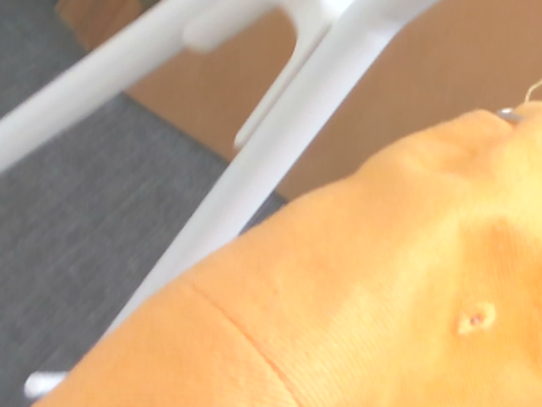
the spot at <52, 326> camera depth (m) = 1.65
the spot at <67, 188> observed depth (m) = 1.79
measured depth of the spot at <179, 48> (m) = 0.38
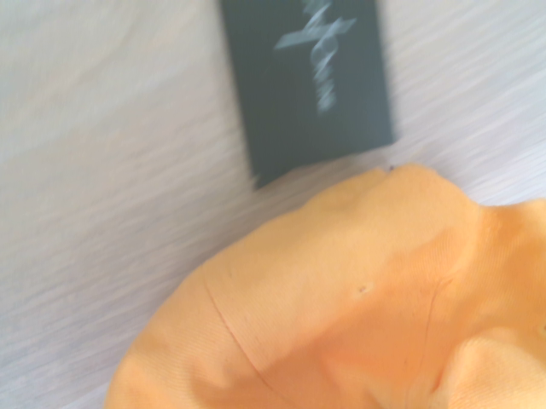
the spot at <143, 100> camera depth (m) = 0.22
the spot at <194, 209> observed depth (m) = 0.23
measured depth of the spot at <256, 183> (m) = 0.23
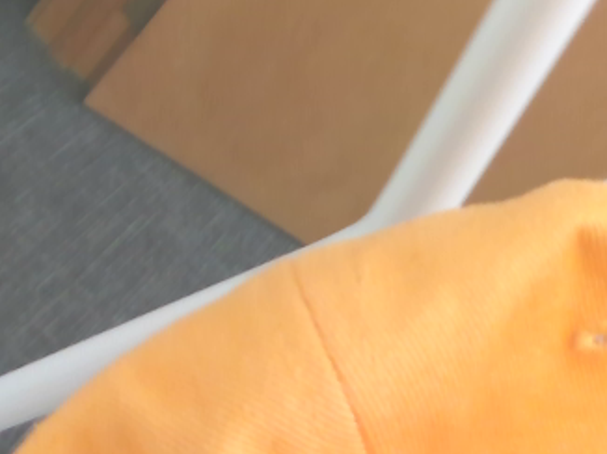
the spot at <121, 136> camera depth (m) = 1.92
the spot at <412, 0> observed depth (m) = 1.61
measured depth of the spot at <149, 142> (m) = 1.94
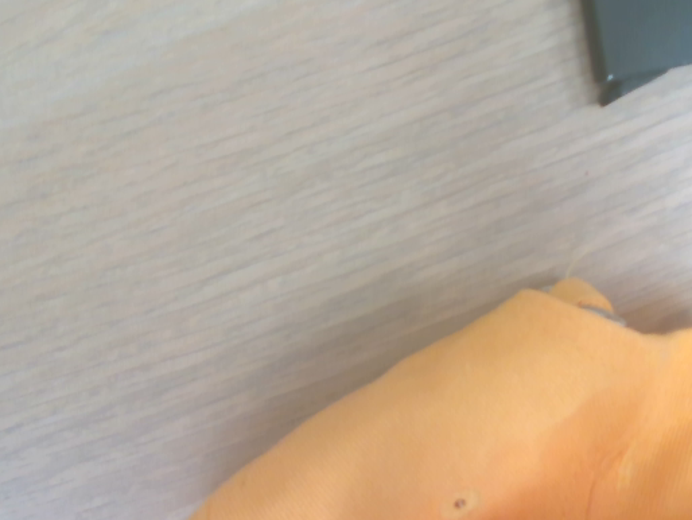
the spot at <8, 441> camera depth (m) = 0.21
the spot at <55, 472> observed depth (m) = 0.21
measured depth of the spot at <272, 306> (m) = 0.21
